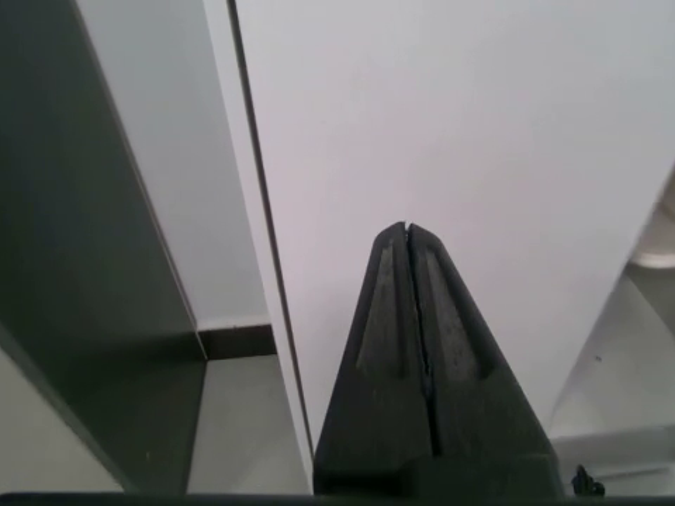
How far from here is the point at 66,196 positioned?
0.403 meters

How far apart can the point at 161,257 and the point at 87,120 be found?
0.668ft

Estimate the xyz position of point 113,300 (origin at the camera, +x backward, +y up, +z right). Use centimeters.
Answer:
(-46.6, -4.6, -21.9)

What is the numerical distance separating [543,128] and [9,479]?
523 mm

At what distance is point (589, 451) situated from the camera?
22.15 inches

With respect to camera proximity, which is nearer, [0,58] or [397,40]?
[397,40]

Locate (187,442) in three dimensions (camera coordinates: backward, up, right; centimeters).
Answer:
(-64.0, -25.9, -20.4)

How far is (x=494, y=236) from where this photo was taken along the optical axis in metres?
0.283

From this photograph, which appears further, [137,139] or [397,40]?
[137,139]

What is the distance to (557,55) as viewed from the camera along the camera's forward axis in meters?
0.212

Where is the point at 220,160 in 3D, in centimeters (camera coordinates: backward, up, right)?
(-55.1, 10.7, -13.7)

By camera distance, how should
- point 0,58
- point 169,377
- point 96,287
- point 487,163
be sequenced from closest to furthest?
point 487,163
point 0,58
point 96,287
point 169,377

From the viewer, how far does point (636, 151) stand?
253mm

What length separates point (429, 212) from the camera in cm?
26.5

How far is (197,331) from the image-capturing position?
0.726 metres

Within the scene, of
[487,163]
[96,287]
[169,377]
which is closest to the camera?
[487,163]

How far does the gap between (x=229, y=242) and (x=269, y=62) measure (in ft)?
1.479

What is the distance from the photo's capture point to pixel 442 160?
24.3cm

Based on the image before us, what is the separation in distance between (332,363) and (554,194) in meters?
0.197

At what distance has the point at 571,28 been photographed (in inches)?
8.06

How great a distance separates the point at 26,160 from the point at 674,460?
2.620 feet

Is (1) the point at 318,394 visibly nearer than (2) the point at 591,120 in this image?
No

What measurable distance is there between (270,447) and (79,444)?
0.304 metres
